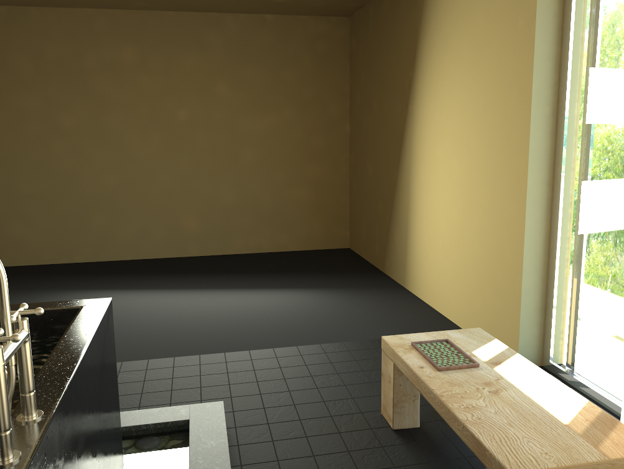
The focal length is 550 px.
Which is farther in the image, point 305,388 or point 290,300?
point 290,300

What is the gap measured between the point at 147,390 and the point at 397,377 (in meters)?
1.37

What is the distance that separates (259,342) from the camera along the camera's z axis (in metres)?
3.67

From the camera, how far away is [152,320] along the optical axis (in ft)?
13.6

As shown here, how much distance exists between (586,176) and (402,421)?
155 cm

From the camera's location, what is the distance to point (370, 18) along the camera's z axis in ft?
18.0

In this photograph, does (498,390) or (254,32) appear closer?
(498,390)

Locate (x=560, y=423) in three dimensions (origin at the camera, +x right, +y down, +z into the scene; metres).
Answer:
(0.83, 0.63, 1.85)

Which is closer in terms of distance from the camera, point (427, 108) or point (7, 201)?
point (427, 108)

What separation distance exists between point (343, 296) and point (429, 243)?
2.87 ft

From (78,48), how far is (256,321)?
3626 millimetres

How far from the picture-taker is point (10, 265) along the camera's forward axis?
233 inches

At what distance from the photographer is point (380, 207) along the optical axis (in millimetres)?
5478

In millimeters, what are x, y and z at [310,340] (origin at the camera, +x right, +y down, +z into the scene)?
(-13, 707, 3704)

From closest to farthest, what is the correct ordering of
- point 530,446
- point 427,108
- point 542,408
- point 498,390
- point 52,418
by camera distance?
point 52,418, point 530,446, point 542,408, point 498,390, point 427,108

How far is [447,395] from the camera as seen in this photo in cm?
206

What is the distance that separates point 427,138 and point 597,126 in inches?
66.0

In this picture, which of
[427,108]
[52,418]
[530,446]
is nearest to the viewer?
[52,418]

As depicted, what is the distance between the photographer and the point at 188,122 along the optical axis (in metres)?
6.03

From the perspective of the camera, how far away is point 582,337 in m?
2.93

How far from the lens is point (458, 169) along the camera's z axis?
383cm

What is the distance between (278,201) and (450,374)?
14.3ft

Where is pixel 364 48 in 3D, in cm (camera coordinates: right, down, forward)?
(55, -194, 573)
